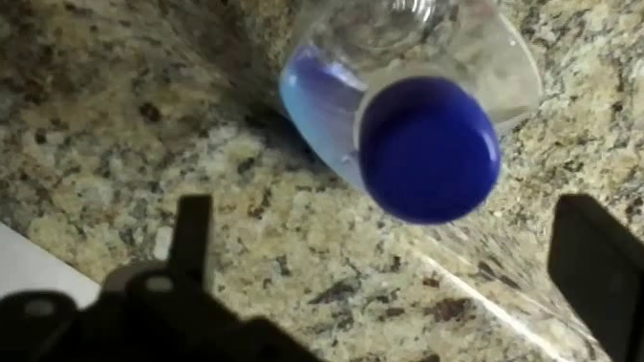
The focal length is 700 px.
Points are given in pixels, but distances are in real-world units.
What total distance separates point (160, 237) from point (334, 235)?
0.059 meters

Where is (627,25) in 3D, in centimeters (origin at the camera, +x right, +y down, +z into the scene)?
(13.3, -6.9, 31.9)

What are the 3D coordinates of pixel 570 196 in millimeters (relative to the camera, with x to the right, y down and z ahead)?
(55, 3, 163)

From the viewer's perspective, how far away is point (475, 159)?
145 mm

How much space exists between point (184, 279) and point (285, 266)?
121mm

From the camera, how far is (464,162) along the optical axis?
0.474ft

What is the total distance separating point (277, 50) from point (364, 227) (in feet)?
0.412

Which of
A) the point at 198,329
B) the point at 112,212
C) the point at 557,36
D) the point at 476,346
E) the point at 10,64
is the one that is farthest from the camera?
the point at 557,36

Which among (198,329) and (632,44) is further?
(632,44)

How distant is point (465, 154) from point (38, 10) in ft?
0.446

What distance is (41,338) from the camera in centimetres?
10.0

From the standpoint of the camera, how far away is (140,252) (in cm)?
23.8

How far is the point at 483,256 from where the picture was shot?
0.886 ft

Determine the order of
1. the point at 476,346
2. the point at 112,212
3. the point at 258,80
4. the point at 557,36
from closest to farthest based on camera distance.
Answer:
the point at 112,212 < the point at 476,346 < the point at 258,80 < the point at 557,36

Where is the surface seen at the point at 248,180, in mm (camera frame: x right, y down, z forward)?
(-24, 0, 226)

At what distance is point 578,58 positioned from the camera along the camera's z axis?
326 millimetres

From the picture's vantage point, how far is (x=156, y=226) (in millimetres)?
234

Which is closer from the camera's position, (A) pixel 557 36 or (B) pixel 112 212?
(B) pixel 112 212

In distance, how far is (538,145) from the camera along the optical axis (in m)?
0.344

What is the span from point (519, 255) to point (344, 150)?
16.9 centimetres

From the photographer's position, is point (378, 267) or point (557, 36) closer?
point (378, 267)

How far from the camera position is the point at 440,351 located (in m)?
0.253

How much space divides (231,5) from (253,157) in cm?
12.0
